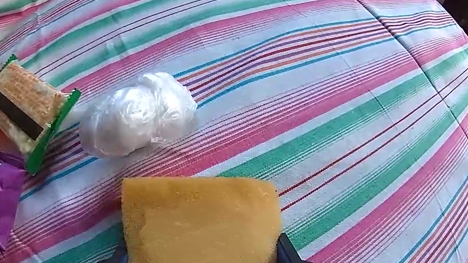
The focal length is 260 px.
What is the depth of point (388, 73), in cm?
16.5
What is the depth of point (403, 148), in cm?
14.2
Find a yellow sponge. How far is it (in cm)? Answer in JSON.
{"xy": [200, 238], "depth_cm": 10.0}
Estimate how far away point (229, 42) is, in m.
0.17
